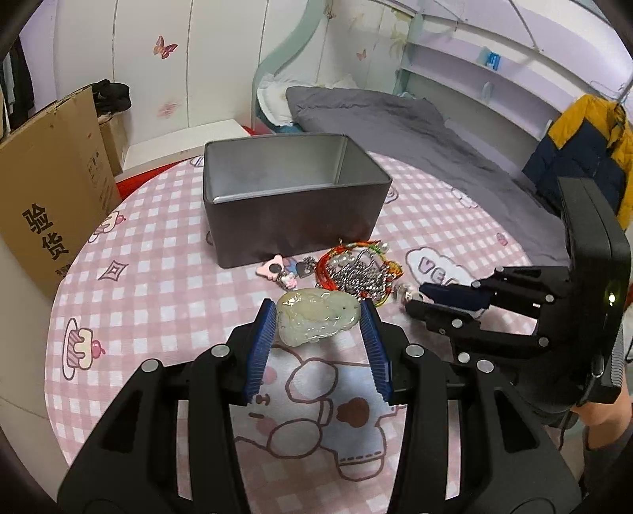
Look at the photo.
Answer this for the image: the spot at (448, 261) closer to the camera than the spot at (338, 78)? Answer: Yes.
I wonder if the spot at (296, 348) is further away from the camera than the spot at (312, 37). Answer: No.
How far off is the spot at (338, 78) from the spot at (245, 128)? Answer: ~0.697 m.
So how far away from us is the spot at (281, 176) in this picture? Answer: ~0.250 m.
Can you tell how far the spot at (245, 128) is from the camera? Answer: ~1.264 m.
